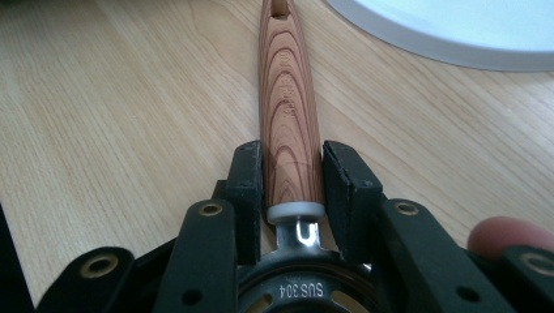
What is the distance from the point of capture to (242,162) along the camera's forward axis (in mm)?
85

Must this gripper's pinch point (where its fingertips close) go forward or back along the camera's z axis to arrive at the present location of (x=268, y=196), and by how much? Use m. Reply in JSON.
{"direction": "back", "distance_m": 0.022}

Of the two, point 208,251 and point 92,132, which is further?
point 92,132

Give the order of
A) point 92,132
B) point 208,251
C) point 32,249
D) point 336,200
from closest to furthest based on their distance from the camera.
point 208,251 < point 336,200 < point 32,249 < point 92,132

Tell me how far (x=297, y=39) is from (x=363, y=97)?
0.040m

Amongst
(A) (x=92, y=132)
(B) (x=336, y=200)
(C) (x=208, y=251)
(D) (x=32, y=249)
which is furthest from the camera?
(A) (x=92, y=132)

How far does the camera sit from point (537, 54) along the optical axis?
0.123m

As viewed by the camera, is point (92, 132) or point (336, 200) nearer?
point (336, 200)

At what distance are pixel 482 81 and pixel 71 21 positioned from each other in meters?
0.219

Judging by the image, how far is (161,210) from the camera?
4.39 inches

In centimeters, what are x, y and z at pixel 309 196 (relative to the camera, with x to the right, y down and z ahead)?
(1.0, 1.2, 8.8)

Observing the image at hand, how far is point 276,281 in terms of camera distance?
3.12 inches

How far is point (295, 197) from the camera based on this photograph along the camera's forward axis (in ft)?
0.286

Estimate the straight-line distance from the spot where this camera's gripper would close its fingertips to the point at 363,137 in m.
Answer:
0.033

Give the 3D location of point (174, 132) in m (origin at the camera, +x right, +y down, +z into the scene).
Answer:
(-0.045, -0.011, 0.127)

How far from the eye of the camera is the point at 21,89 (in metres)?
0.142

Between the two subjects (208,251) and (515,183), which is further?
(515,183)

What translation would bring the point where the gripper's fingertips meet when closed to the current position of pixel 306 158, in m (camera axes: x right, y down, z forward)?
(0.001, -0.006, -0.021)

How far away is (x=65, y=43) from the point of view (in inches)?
6.06

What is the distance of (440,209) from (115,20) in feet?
0.622

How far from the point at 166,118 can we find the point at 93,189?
0.140 ft

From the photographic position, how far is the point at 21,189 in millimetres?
119

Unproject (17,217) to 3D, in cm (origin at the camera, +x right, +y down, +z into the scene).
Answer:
(-10.4, 2.5, 11.4)

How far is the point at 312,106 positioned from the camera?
0.100 metres

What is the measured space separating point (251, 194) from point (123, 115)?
0.092 m

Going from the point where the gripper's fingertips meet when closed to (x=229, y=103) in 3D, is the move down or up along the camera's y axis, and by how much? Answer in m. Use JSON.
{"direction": "up", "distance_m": 0.031}
